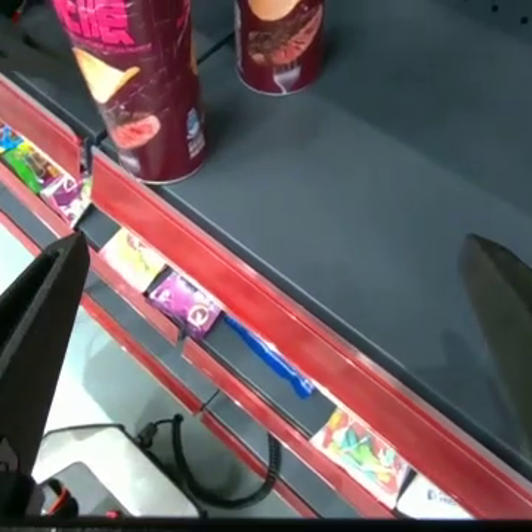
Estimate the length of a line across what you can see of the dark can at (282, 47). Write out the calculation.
True size ≈ 6.1 cm
Edge pixels: (237, 47), (322, 47)
Apparent size = 322 - 237 = 85 px
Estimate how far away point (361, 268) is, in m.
0.296
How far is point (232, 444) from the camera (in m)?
1.043
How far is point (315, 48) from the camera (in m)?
0.344
